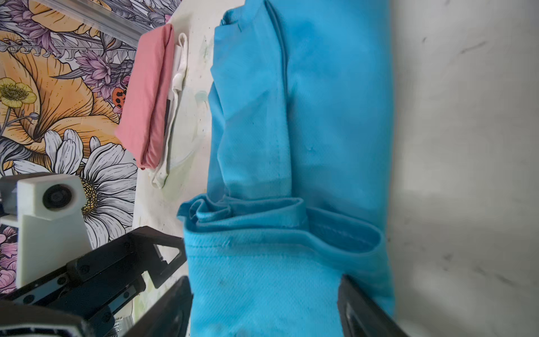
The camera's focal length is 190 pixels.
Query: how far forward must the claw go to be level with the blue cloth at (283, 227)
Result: 2.1 centimeters
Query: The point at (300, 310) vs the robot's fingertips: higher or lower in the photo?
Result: lower
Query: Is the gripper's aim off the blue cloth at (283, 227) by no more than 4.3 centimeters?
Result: yes
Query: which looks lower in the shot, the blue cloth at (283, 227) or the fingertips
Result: the fingertips
